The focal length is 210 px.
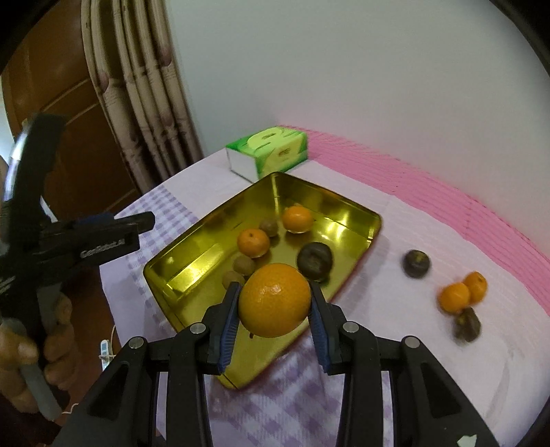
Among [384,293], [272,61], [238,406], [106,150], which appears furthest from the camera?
[106,150]

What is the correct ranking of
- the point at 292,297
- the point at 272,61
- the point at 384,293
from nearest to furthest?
1. the point at 292,297
2. the point at 384,293
3. the point at 272,61

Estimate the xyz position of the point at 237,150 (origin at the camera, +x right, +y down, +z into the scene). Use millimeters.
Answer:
(-67, -145, 356)

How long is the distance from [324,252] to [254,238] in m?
0.081

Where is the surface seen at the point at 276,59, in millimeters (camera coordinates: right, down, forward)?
(6, -463, 430)

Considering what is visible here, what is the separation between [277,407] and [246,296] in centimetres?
13.2

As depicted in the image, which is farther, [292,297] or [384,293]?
[384,293]

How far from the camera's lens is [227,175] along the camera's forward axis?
1.329 ft

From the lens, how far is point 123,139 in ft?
2.506

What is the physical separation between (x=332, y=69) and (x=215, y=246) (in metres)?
0.446

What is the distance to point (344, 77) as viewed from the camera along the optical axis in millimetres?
357

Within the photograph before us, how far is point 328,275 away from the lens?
0.232 meters

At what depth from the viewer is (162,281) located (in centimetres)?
22.8

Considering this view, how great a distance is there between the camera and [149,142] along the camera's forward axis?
87.1cm

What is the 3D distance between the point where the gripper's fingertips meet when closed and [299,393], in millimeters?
111

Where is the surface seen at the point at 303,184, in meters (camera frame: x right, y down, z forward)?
(0.040, -0.065, 0.286)

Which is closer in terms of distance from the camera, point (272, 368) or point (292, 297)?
point (292, 297)

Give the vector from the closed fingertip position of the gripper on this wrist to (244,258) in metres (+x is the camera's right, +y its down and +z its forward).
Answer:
(-0.035, -0.007, 0.107)

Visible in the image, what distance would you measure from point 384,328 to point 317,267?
0.322 ft

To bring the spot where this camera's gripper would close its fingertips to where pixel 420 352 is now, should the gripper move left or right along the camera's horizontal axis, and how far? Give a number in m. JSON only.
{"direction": "right", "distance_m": 0.053}

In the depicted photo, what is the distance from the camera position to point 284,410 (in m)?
0.138

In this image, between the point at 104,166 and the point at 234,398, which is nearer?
the point at 234,398

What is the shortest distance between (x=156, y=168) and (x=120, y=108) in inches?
15.73

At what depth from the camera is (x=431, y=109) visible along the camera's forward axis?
267mm

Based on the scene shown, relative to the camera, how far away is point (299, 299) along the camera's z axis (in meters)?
0.098

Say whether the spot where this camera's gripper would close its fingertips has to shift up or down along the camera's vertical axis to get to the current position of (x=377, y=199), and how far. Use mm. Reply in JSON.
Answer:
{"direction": "up", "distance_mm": 89}

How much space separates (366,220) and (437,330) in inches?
6.23
